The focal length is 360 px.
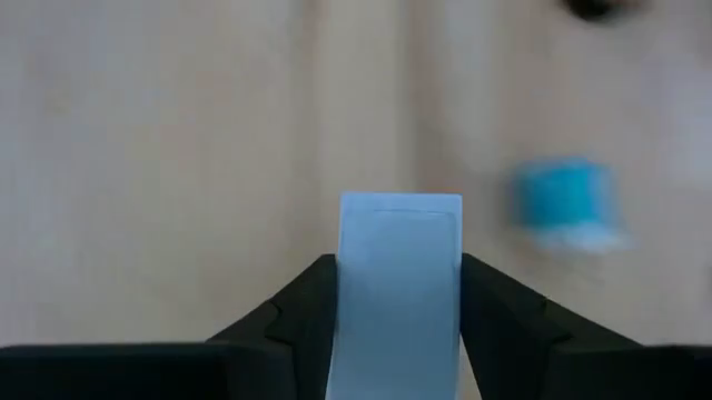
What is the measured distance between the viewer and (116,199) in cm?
14.2

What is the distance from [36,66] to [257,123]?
8.9 cm

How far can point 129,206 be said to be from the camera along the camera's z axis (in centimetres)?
14.3

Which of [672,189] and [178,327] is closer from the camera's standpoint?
[178,327]

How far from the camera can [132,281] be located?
0.141 metres

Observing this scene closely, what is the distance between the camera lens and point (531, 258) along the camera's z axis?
0.163 m

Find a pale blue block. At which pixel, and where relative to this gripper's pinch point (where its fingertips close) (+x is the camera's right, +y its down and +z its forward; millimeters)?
(401, 282), offset (1, 2, -15)

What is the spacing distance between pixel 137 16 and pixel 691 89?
0.262 metres

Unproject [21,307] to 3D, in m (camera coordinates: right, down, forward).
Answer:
(-0.128, 0.040, 0.136)

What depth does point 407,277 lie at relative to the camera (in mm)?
94

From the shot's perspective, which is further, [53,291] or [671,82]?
[671,82]

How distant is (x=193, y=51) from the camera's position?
0.491 feet

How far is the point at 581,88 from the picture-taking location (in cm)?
17.1

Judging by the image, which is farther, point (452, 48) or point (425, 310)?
point (452, 48)

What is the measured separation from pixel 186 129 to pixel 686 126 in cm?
23.6

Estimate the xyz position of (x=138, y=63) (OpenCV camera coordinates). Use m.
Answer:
(-0.090, -0.057, 0.147)

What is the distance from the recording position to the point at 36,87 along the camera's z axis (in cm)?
14.1

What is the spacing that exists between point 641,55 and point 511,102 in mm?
76
